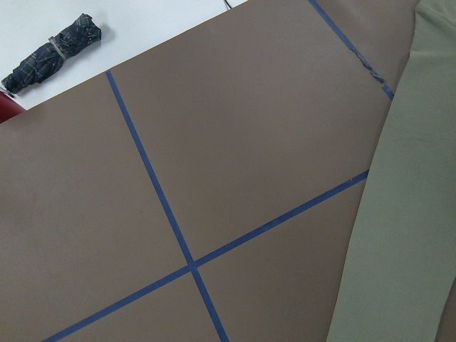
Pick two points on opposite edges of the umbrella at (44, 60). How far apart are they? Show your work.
Physical size ≈ 24.3 cm
Opposite edges: (6, 89), (94, 24)
Apparent size = √((94 − 6)² + (89 − 24)²) = 109 px
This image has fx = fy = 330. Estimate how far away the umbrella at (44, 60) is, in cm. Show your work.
Depth = focal length × physical size ÷ apparent size = 330 × 24.3 ÷ 109 = 73.6 cm
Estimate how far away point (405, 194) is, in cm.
47.6
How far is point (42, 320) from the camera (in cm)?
48.2
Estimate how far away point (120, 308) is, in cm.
47.4
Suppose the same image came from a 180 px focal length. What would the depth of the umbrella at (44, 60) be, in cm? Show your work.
Depth = focal length × physical size ÷ apparent size = 180 × 24.3 ÷ 109 = 40.1 cm
